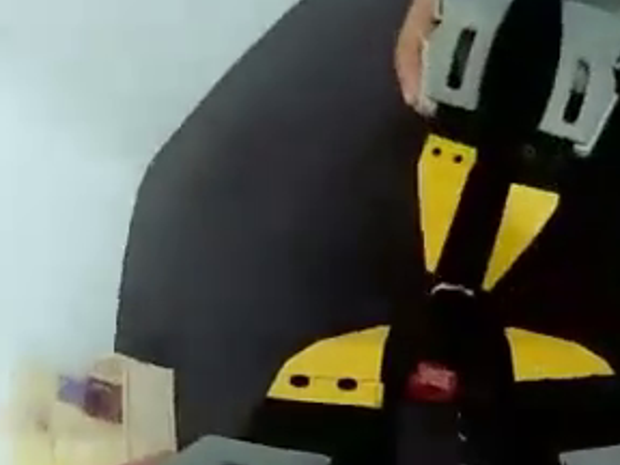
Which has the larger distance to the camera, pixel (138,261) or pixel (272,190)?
pixel (138,261)
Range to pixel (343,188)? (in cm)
31.7 cm
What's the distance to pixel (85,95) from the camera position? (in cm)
63.8 cm
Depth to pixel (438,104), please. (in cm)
17.1 cm
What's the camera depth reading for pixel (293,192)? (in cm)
36.5 cm
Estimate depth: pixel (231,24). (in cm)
55.5 cm
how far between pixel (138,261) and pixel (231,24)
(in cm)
34.6 cm
